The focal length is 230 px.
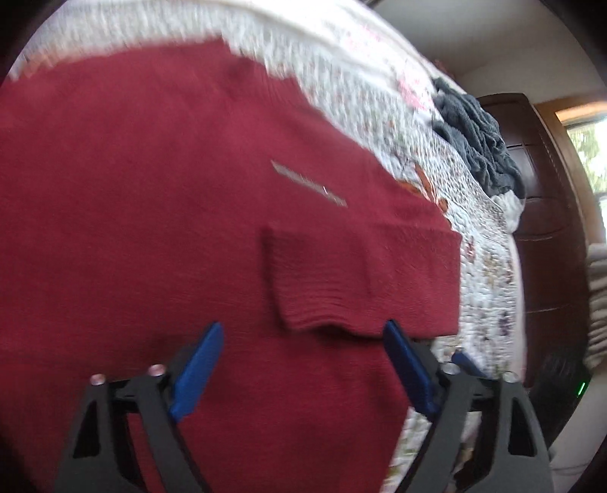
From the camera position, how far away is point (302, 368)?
15.9 centimetres

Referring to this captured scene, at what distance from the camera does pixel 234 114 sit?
6.29 inches

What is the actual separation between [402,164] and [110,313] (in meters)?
0.372

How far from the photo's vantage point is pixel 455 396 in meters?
0.056

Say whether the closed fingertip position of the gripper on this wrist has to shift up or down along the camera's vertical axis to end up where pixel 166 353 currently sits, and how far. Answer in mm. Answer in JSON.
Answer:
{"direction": "down", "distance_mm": 19}

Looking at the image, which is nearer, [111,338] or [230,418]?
[111,338]

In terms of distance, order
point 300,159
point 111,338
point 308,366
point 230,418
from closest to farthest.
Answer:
1. point 111,338
2. point 230,418
3. point 308,366
4. point 300,159

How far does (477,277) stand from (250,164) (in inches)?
21.25

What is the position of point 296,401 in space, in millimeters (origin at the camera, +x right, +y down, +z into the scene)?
(-5, 107, 151)

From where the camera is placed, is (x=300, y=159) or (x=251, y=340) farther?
(x=300, y=159)

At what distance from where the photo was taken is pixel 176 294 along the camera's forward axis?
0.116 m

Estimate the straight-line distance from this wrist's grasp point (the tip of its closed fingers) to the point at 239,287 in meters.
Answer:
0.044

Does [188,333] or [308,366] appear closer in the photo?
[188,333]

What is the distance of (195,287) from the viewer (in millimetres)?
123

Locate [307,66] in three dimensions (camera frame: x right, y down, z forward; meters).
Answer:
(0.005, -0.274, 0.250)

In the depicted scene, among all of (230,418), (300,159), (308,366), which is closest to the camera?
(230,418)

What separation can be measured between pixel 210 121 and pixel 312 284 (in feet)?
0.487

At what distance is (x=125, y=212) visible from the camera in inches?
4.09

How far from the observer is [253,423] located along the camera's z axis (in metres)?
0.128

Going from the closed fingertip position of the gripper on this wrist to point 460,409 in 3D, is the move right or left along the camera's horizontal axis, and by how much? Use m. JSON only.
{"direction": "right", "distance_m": 0.050}

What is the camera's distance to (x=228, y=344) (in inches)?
5.12

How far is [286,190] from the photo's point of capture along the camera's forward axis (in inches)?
6.90

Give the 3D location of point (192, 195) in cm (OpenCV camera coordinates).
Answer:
(-7.0, -3.9, 13.1)

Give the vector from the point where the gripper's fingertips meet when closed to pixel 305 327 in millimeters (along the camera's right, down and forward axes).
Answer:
(1, 16, 32)

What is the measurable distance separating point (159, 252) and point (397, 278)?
0.705ft

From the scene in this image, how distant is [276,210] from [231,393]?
0.130 meters

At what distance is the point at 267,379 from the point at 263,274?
72 millimetres
